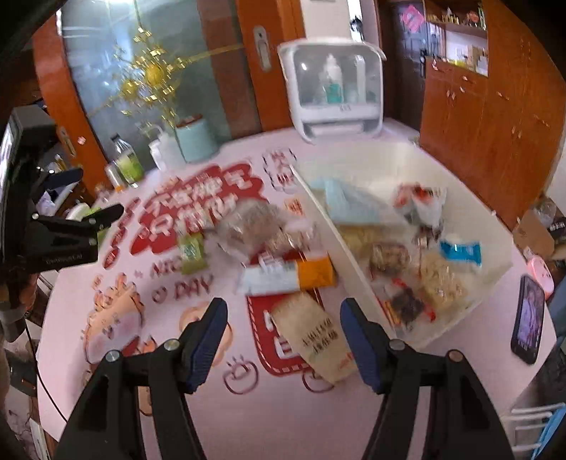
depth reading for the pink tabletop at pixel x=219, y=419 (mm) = 171
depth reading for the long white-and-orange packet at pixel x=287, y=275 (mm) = 276
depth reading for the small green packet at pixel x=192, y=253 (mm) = 337
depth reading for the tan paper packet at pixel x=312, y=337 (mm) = 222
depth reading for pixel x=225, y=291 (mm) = 297
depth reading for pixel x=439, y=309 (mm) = 203
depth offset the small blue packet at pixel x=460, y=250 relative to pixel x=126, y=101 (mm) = -259
